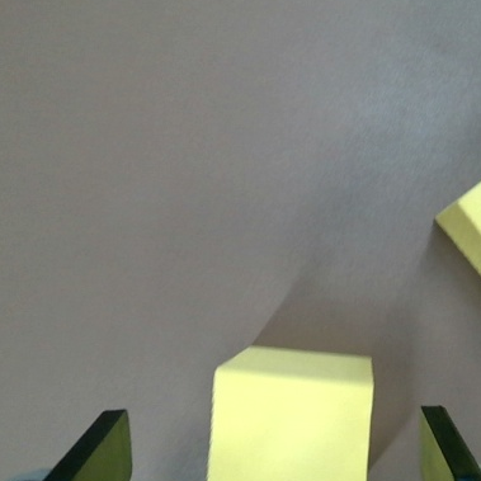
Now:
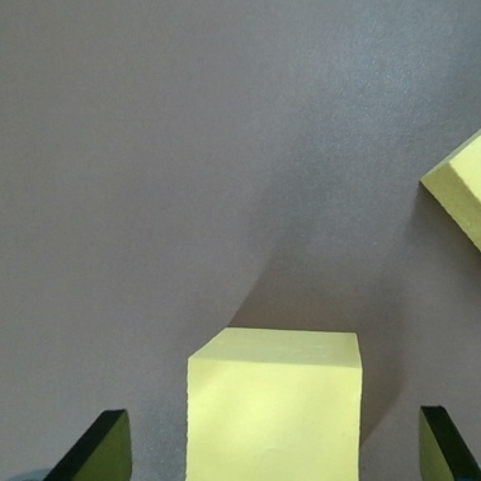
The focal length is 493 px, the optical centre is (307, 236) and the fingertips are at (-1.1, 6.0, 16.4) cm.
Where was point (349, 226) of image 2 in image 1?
[368, 258]
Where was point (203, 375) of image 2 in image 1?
[227, 386]
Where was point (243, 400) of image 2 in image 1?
[262, 412]
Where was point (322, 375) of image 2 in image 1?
[336, 390]
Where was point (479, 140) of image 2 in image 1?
out of view
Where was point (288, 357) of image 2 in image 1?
[307, 372]
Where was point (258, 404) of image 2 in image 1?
[276, 416]
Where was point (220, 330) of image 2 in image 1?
[244, 348]
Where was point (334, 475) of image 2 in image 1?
out of view
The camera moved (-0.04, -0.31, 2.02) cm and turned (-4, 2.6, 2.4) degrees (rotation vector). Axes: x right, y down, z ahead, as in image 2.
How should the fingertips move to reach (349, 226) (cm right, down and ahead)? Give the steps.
Match in image 1: (368, 258)
Lens distortion: small
Without the rotation = (368, 258) rotated by (4, -2.6, -2.4) degrees = (346, 221)
Shift in y = 221 - 226 = -5 px, too small to triangulate
Estimated depth ≈ 22.9 cm
Right of the camera = (x - centre x) × depth / focal length = (349 - 307) × 22.9 / 493 = 2.0 cm
Down from the camera = (y - centre y) × depth / focal length = (226 - 236) × 22.9 / 493 = -0.5 cm
From the fingertips = (right, down, depth) - fingertips = (2.0, -0.5, 22.9) - (-1.1, 6.0, 16.4) = (3.1, -6.5, 6.5) cm
If I closed now, would that point be between the fingertips? no
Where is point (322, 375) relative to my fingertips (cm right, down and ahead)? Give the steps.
Match in image 1: (336, 390)
Lens distortion: small
Without the rotation = (336, 390) rotated by (4, -2.6, -2.4) degrees = (319, 352)
Shift in y = 352 - 375 = -23 px
Pixels from centre = 352 - 236 = 116 px
Depth = (focal length × move down - pixels from centre × move ahead) / shift = (493 × (-0.31) - 116 × 2.02) / (-23) = (-152.83 - 234.32) / (-23) = -387.15 / (-23) = 16.8 cm
Right of the camera = (x - centre x) × depth / focal length = (322 - 307) × 16.8 / 493 = 0.5 cm
Down from the camera = (y - centre y) × depth / focal length = (375 - 236) × 16.8 / 493 = 4.7 cm
From the fingertips = (right, down, depth) - fingertips = (0.5, 4.7, 16.8) - (-1.1, 6.0, 16.4) = (1.6, -1.3, 0.4) cm
If I closed now, would that point be between the fingertips? maybe
